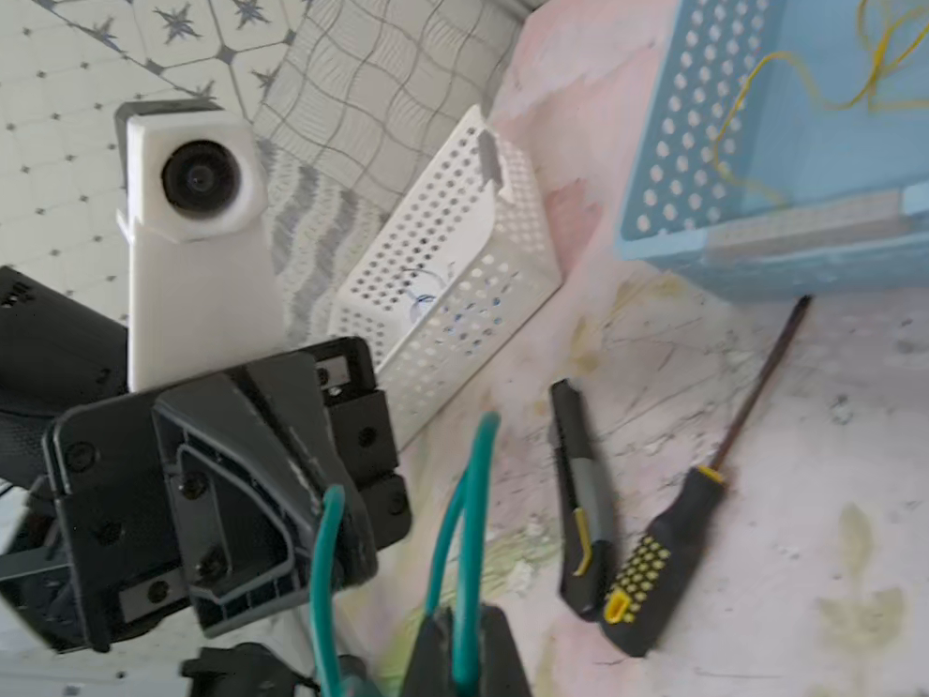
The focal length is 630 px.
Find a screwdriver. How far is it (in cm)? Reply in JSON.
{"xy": [647, 593], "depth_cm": 29.9}
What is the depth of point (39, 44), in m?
0.638
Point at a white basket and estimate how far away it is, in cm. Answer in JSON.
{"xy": [447, 295], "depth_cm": 50.3}
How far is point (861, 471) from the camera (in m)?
0.261
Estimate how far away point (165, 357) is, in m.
0.196
